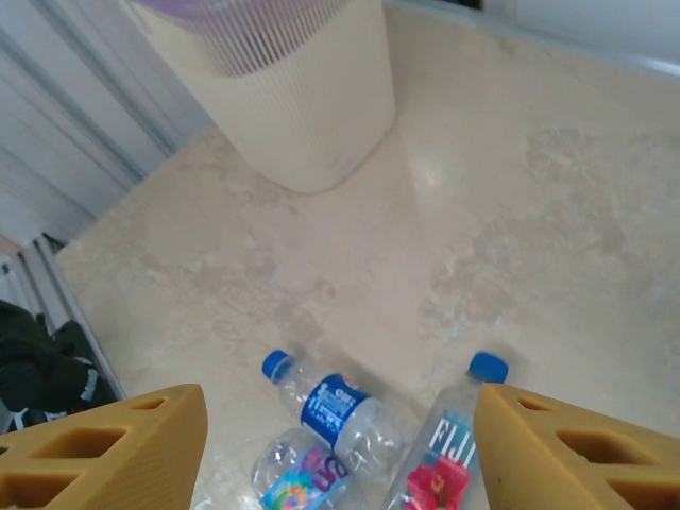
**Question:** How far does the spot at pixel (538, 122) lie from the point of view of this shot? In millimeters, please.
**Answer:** around 511 millimeters

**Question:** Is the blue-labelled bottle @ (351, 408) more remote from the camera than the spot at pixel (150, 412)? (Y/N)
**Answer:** Y

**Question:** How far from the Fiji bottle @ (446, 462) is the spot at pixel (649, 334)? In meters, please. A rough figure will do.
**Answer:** around 0.22 meters

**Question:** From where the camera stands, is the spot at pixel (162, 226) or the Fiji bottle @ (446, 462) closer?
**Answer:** the Fiji bottle @ (446, 462)

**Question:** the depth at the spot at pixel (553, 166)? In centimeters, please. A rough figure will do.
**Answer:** around 47 centimeters

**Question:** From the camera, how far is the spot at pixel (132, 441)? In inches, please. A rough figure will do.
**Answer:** around 3 inches

